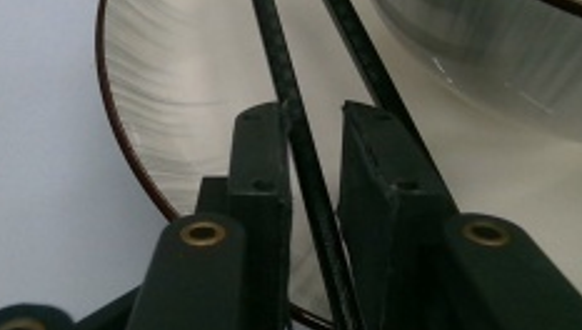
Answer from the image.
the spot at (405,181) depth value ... 8 cm
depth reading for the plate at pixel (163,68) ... 14 cm
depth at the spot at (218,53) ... 15 cm
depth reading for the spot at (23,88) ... 16 cm
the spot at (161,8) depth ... 15 cm
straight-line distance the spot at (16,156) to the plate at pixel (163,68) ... 5 cm
